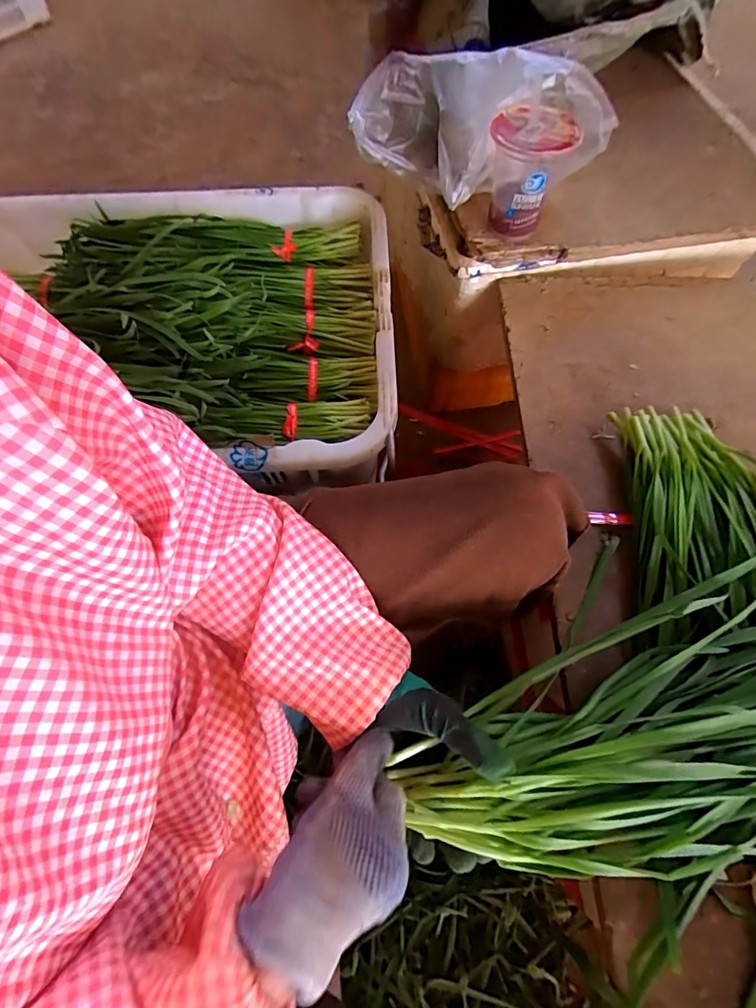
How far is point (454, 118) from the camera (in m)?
0.434
